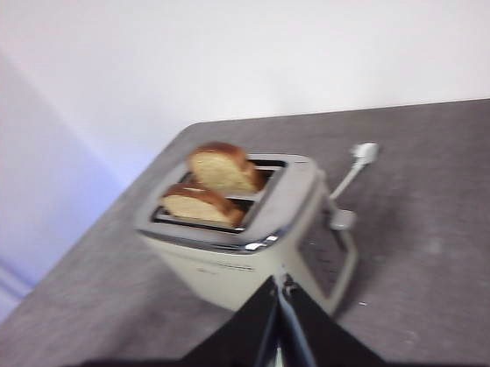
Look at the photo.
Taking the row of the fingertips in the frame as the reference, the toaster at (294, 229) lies above it.
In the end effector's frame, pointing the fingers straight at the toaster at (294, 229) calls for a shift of 1.4 centimeters to the right and 9.9 centimeters down.
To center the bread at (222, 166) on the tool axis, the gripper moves 7.4 centimeters to the left and 5.8 centimeters down.
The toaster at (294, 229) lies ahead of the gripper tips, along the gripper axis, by 27.6 centimeters.
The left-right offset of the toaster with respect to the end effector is 1.4 centimeters to the right.
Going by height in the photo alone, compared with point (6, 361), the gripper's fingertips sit higher.
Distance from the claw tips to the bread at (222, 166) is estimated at 39.1 centimeters.
